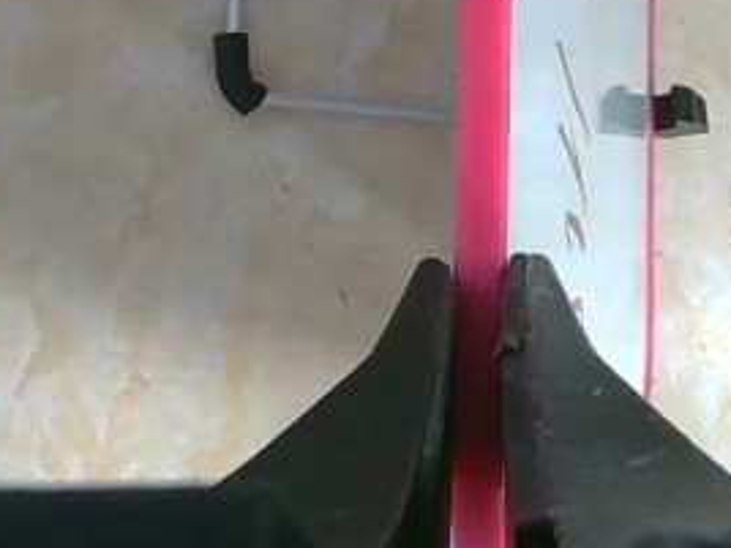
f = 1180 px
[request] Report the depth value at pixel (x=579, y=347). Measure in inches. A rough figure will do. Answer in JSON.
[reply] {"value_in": 4}
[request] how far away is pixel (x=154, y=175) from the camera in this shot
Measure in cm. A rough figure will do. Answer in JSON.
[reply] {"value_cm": 36}
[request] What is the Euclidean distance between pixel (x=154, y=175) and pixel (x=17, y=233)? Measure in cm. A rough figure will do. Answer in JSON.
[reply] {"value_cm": 4}
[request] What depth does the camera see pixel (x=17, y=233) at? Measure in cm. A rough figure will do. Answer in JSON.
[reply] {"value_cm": 34}
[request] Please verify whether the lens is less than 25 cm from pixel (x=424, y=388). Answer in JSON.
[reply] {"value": true}
